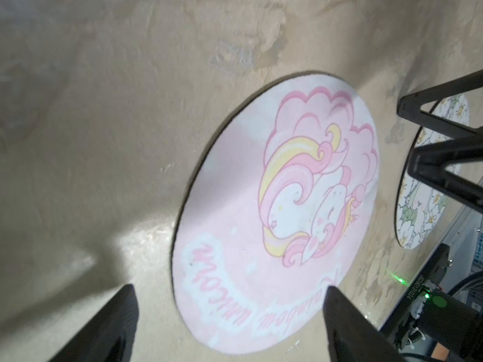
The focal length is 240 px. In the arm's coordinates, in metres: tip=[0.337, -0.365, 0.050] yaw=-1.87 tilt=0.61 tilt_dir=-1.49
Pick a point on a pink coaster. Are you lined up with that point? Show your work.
Pink coaster: at (277, 213)
Where the gripper would land, going straight down: (207, 257)
Offset right in the picture ~ 0.046 m
Offset up in the picture ~ 0.011 m
Picture right, in the arm's axes = (cos(yaw), sin(yaw)) = (cos(-1.87), sin(-1.87)) = (-0.295, -0.956)
Picture up, in the arm's axes = (-sin(yaw), cos(yaw)) = (0.956, -0.295)
Move = offset right * picture right + offset up * picture up = 0.046 * (-0.295, -0.956) + 0.011 * (0.956, -0.295) = (-0.003, -0.047) m
Goal = tip + move = (0.337, -0.365) + (-0.003, -0.047) = (0.334, -0.412) m
Distance to move = sqrt((-0.003)**2 + (-0.047)**2) = 0.047 m
Lined up (within 0.02 m)? 0.047 >= 0.02, so no
